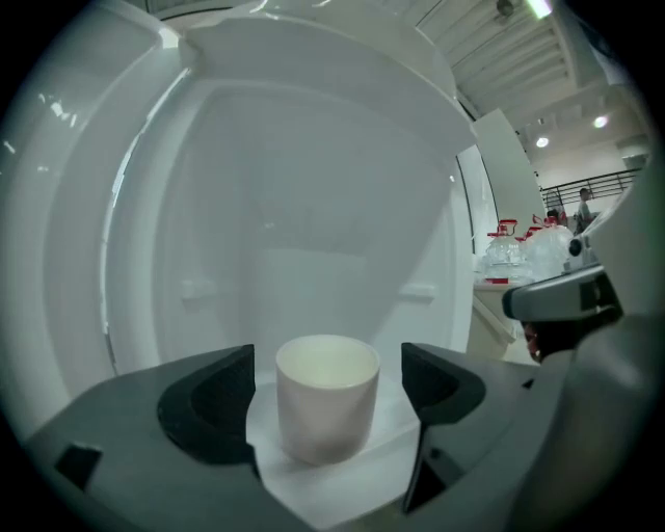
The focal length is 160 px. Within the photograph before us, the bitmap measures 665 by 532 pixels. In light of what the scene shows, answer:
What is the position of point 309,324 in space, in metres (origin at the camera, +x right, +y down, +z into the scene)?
(-0.035, 0.096, 0.244)

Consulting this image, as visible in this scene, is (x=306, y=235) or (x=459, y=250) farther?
(x=306, y=235)

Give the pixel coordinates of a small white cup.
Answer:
(325, 396)

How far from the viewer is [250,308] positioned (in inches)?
9.09

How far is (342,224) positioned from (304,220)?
62mm

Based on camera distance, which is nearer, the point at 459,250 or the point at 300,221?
the point at 459,250

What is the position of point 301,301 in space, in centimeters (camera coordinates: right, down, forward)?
(-4.7, 5.8, 24.7)

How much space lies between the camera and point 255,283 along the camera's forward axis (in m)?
0.235

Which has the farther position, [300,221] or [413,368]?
[300,221]

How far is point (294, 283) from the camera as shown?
0.248m

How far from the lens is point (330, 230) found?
0.836 ft

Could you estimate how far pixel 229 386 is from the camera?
0.158 ft

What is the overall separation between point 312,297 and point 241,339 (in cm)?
13.5

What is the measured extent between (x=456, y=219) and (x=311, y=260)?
8.11 inches

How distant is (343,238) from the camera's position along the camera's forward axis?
25.5cm

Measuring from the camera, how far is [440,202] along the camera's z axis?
5.88 inches

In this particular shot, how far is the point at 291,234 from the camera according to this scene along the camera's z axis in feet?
0.815

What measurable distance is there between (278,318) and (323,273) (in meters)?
0.103
